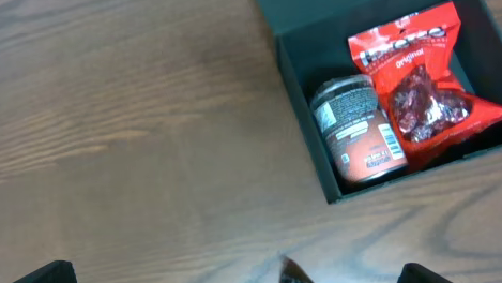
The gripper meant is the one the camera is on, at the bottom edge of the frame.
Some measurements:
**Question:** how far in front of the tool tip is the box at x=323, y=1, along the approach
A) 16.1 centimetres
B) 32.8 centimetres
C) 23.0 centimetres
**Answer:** B

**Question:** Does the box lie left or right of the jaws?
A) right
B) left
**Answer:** A

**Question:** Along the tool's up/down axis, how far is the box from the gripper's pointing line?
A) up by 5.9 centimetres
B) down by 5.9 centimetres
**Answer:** A

